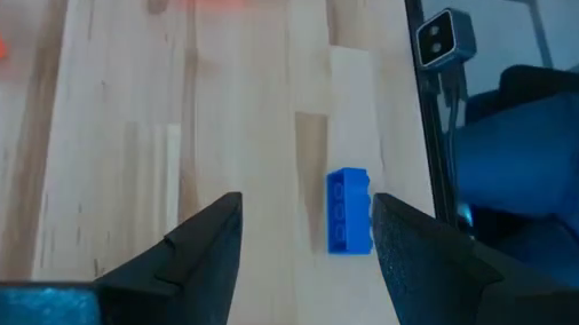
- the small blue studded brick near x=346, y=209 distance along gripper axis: 6 in
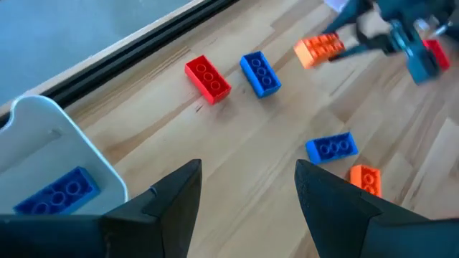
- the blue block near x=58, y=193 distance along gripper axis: 4 in
